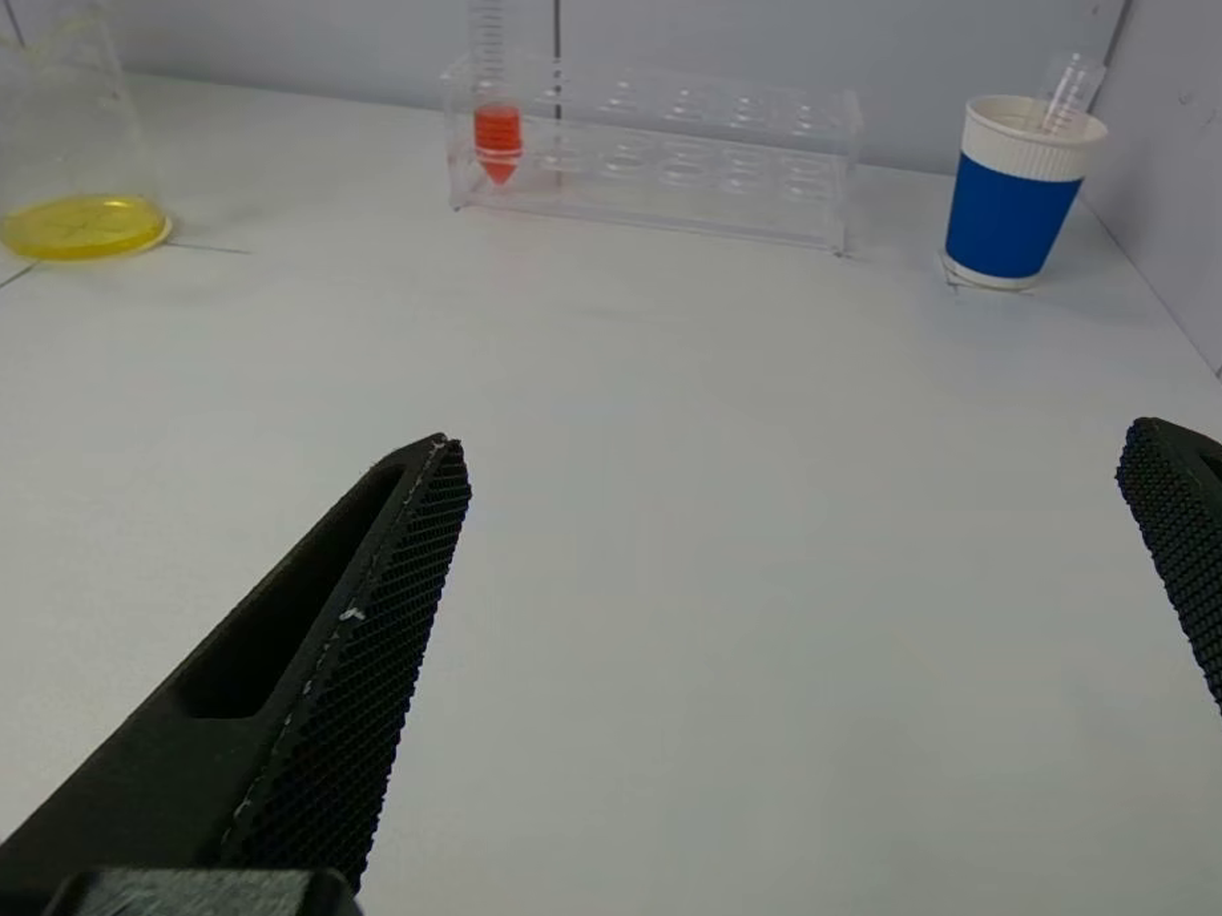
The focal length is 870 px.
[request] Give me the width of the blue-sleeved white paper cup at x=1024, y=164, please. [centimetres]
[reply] roughly 6.2 centimetres
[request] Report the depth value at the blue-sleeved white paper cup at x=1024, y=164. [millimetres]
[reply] Depth: 452 millimetres.
